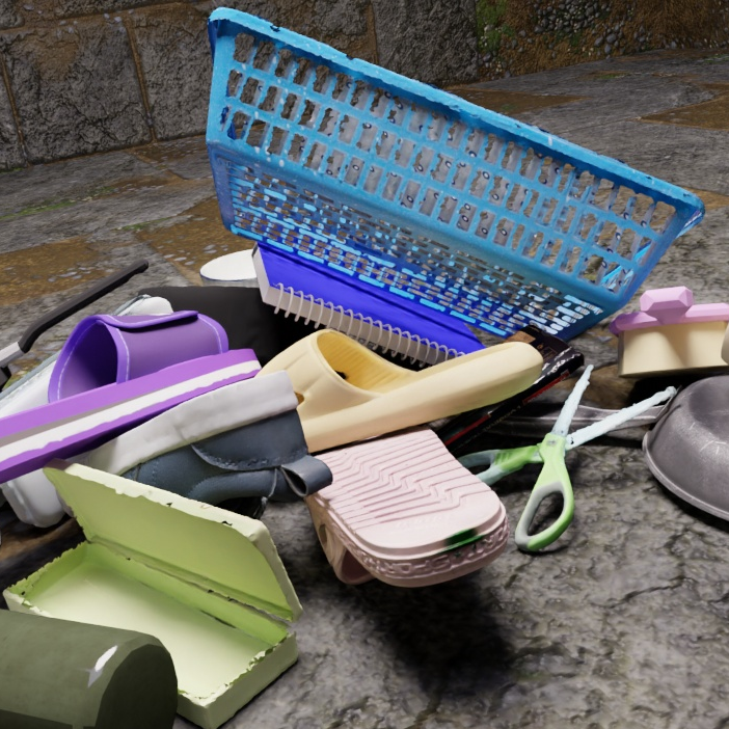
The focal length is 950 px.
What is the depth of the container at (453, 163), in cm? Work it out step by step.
Opposite edges: (208, 25), (701, 220)
Actual size across the line of sight ≈ 41.5 cm
Size in pixels = √((701 - 208)² + (220 - 25)²) = 530 px
Depth = focal length × actual size / size in pixels = 950 × 41.5 / 530 = 74.4 cm
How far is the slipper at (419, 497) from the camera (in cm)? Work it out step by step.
Opposite edges: (306, 506), (504, 507)
Actual size across the line of sight ≈ 11.4 cm
Size in pixels = √((504 - 306)² + (507 - 506)²) = 198 px
Depth = focal length × actual size / size in pixels = 950 × 11.4 / 198 = 54.7 cm
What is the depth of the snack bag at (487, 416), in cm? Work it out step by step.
Opposite edges: (438, 438), (574, 347)
Actual size across the line of sight ≈ 11.9 cm
Size in pixels = √((574 - 438)² + (438 - 347)²) = 164 px
Depth = focal length × actual size / size in pixels = 950 × 11.9 / 164 = 68.9 cm
